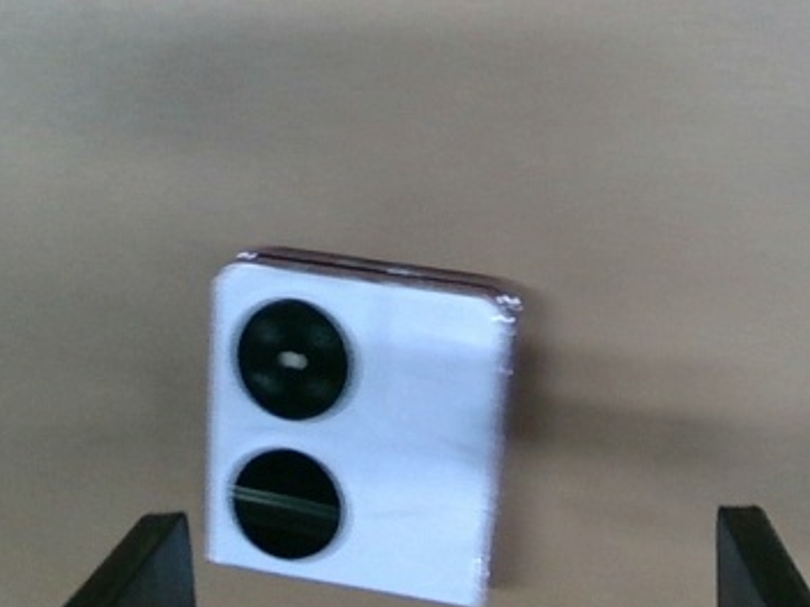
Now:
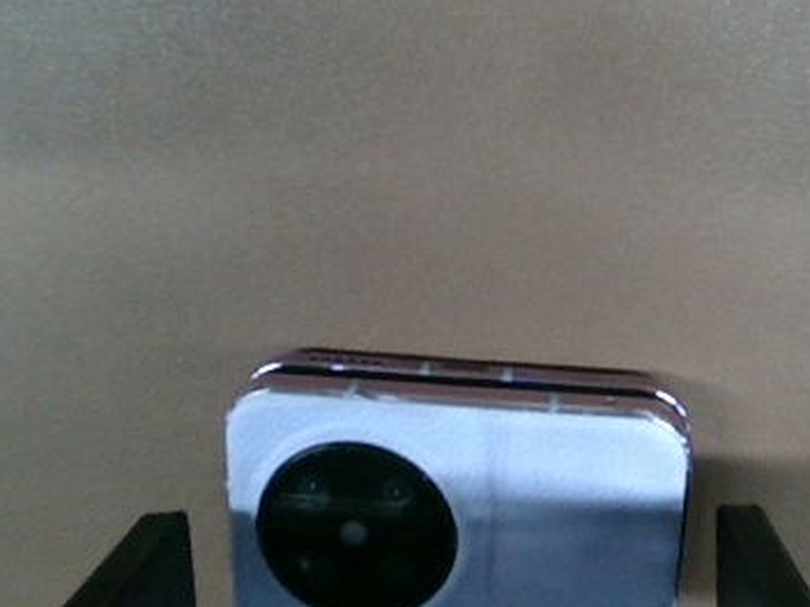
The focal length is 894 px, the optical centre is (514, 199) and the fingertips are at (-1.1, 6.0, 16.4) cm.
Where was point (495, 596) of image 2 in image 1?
[380, 411]
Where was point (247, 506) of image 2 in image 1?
[224, 337]
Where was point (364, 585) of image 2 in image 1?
[296, 396]
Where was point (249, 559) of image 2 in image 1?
[224, 373]
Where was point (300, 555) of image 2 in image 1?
[256, 372]
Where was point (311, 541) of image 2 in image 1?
[264, 363]
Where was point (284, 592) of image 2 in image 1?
[244, 397]
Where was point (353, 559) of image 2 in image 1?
[289, 378]
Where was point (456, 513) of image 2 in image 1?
[357, 352]
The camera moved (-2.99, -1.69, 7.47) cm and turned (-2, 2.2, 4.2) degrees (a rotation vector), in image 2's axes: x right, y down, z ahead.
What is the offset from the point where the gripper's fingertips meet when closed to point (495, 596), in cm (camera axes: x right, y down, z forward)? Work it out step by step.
Match in image 1: (380, 411)
Lens distortion: small
Without the rotation = (380, 411) rotated by (2, -2.2, -4.2) degrees = (361, 390)
Parallax in y = 390 - 596 = -206 px
Pixels from centre = 390 - 199 = 191 px
Depth = (focal length * move down - pixels from centre * move ahead) / parallax = (894 * (-1.69) - 191 * 7.47) / (-206) = (-1510.86 - 1426.77) / (-206) = -2937.63 / (-206) = 14.3 cm
Right of the camera = (x - centre x) * depth / focal length = (495 - 514) * 14.3 / 894 = -0.3 cm
Down from the camera = (y - centre y) * depth / focal length = (596 - 199) * 14.3 / 894 = 6.4 cm
Offset = (right, down, depth) - fingertips = (-0.3, 6.4, 14.3) - (-1.1, 6.0, 16.4) = (0.8, 0.4, -2.1) cm
If I closed now, would that point be between the fingertips? yes
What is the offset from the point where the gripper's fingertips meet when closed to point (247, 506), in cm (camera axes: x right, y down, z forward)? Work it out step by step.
Match in image 1: (224, 337)
Lens distortion: small
Without the rotation = (224, 337) rotated by (2, -2.2, -4.2) degrees = (197, 329)
Parallax in y = 329 - 506 = -177 px
Pixels from centre = 329 - 199 = 130 px
Depth = (focal length * move down - pixels from centre * move ahead) / parallax = (894 * (-1.69) - 130 * 7.47) / (-177) = (-1510.86 - 971.1) / (-177) = -2481.96 / (-177) = 14.0 cm
Right of the camera = (x - centre x) * depth / focal length = (247 - 514) * 14.0 / 894 = -4.2 cm
Down from the camera = (y - centre y) * depth / focal length = (506 - 199) * 14.0 / 894 = 4.8 cm
Offset = (right, down, depth) - fingertips = (-4.2, 4.8, 14.0) - (-1.1, 6.0, 16.4) = (-3.1, -1.2, -2.4) cm
If I closed now, would that point be between the fingertips? maybe
